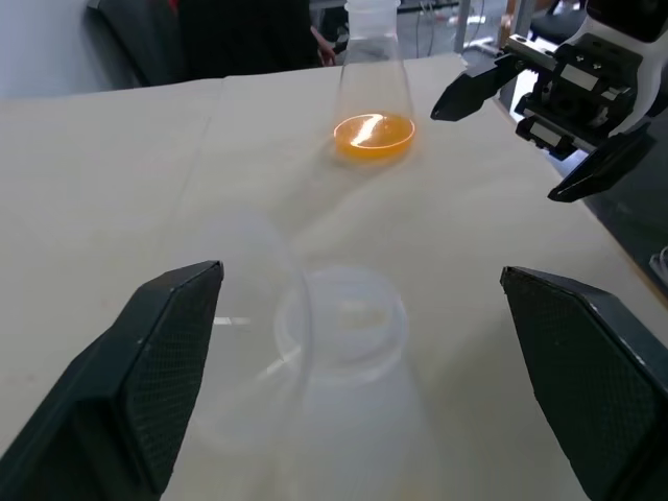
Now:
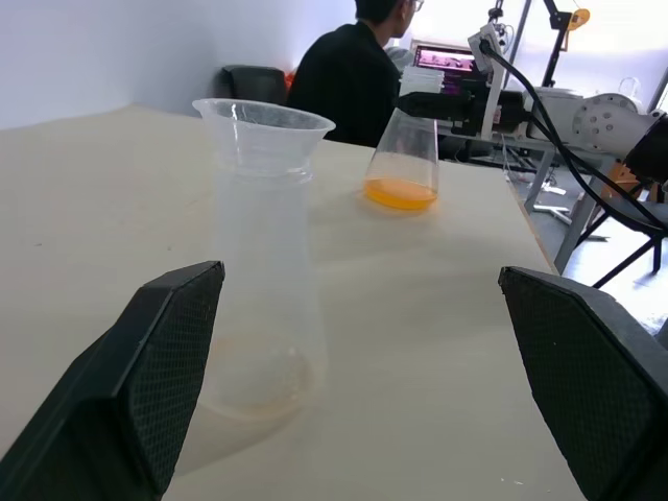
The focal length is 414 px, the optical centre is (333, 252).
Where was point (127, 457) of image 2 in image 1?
on the gripper
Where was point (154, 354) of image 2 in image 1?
on the gripper
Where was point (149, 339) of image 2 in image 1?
on the gripper
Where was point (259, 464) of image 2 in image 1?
out of view
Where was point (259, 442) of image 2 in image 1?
out of view
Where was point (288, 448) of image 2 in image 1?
out of view
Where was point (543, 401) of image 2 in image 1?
on the gripper
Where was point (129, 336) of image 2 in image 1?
on the gripper
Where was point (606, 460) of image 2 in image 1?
on the gripper
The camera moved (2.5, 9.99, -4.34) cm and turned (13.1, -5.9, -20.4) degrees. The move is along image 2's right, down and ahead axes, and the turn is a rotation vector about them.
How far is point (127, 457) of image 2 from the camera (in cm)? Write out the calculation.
Same point in image 1: it moves with the camera, so can't triangulate
Estimated depth ≈ 6.0 cm
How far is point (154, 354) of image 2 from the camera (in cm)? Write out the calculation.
Same point in image 1: it moves with the camera, so can't triangulate
Estimated depth ≈ 6.4 cm
